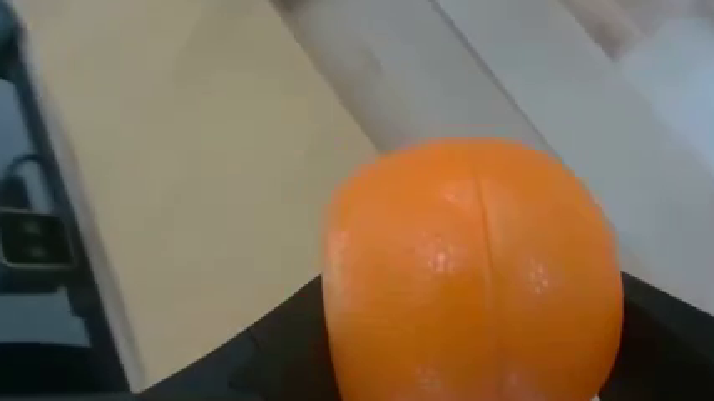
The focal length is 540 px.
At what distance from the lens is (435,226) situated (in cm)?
7.4

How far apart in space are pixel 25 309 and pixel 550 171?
15.99 inches

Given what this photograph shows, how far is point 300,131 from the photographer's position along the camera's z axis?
0.954 ft

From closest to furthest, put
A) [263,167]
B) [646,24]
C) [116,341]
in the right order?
1. [646,24]
2. [263,167]
3. [116,341]

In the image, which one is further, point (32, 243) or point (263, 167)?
point (32, 243)

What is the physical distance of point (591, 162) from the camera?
8.82 inches

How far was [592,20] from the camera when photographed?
23.3cm

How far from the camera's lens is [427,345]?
0.071 metres

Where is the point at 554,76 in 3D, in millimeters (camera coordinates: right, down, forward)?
(90, -57, 238)

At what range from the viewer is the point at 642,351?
0.075m

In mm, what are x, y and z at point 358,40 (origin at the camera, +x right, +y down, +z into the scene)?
(2, -87, 296)

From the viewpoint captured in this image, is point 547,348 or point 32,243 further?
point 32,243

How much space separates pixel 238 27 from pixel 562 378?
30.0cm

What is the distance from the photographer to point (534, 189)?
7.7cm

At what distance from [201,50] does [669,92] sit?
0.261m

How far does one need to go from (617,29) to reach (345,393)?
21.3 cm

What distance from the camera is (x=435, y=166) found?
82 millimetres
